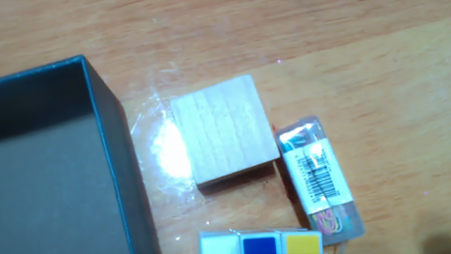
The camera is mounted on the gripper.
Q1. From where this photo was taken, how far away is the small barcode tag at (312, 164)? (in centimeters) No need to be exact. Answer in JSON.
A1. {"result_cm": 23}

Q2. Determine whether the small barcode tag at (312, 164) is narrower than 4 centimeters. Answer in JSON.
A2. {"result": true}

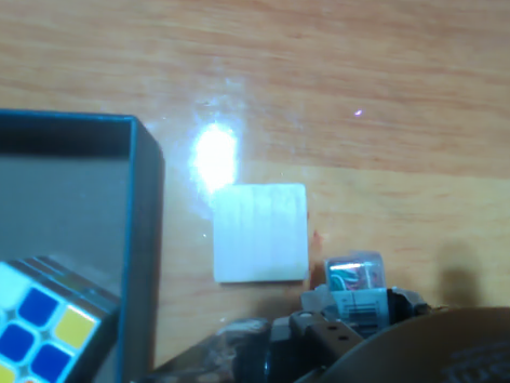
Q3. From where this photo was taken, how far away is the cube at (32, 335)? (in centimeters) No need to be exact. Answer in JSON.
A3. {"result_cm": 23}

